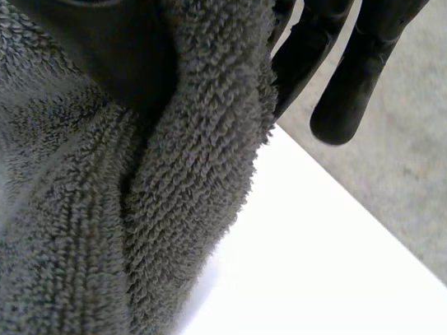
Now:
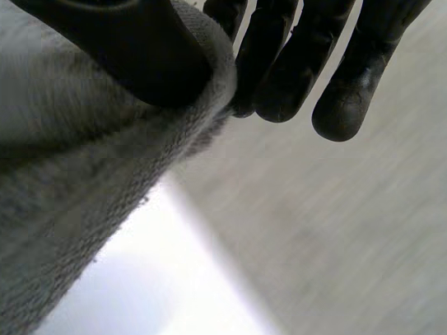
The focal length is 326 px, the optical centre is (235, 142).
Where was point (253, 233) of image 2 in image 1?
[370, 140]
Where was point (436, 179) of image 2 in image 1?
out of view
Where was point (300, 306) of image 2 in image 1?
[428, 202]
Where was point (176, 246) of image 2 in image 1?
[298, 162]
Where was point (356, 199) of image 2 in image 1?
out of view
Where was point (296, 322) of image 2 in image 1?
[425, 217]
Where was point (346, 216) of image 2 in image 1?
out of view
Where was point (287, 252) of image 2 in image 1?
[409, 153]
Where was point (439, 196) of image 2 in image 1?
out of view
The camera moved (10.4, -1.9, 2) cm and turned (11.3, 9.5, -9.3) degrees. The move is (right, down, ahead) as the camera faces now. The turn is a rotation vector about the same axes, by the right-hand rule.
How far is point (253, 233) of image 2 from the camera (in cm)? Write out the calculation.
In image 1: (370, 140)
Lens distortion: small
With the camera's turn undone = (370, 140) rotated by (-11.3, -9.5, 9.3) degrees = (306, 220)
Disparity in x = 306 - 253 = 53 px
Pixels from centre = 306 - 235 = 71 px
Depth = (focal length * move right - pixels from centre * move ahead) / disparity = (326 * 10.4 - 71 * 2) / 53 = (3390.4 - 142) / 53 = 3248.4 / 53 = 61.3 cm
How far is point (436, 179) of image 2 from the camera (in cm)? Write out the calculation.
In image 1: out of view, so can't triangulate
Depth: about 51.5 cm
